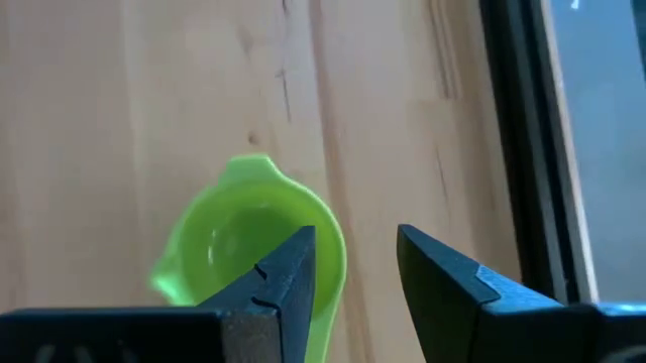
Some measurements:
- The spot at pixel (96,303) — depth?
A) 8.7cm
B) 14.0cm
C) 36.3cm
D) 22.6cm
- B) 14.0cm
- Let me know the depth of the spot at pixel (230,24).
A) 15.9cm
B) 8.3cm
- A) 15.9cm
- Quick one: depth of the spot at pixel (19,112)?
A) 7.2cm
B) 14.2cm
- B) 14.2cm
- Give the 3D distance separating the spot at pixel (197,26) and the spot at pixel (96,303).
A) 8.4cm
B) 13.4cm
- B) 13.4cm
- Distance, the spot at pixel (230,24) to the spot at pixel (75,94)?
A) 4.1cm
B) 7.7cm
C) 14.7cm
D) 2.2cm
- B) 7.7cm
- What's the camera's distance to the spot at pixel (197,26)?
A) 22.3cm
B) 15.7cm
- B) 15.7cm
